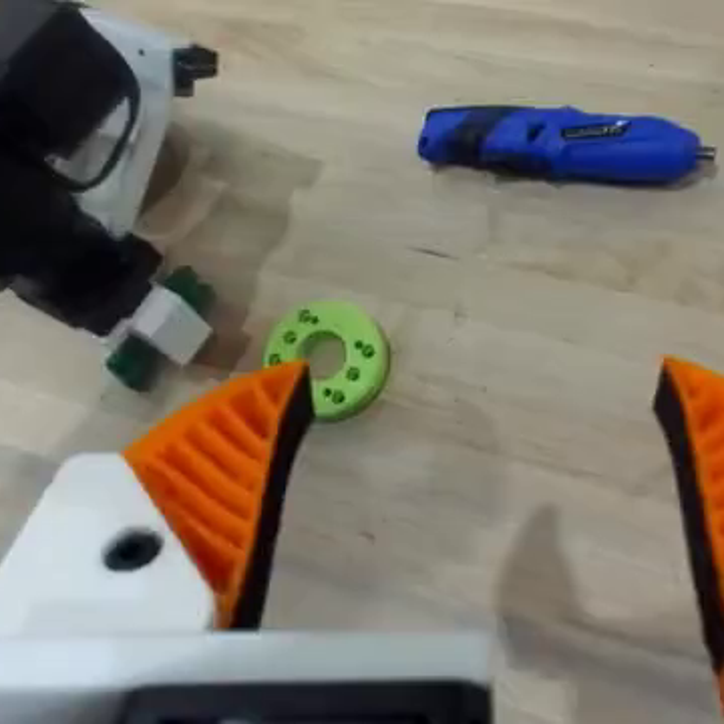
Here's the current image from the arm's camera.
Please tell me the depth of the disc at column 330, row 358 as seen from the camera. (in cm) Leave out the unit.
54.7

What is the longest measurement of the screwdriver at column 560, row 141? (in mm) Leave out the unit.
215

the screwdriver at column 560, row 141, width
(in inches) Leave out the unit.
2.1

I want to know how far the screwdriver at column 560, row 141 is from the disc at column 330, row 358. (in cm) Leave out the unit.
23.0

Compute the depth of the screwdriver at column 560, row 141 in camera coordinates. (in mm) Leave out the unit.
529

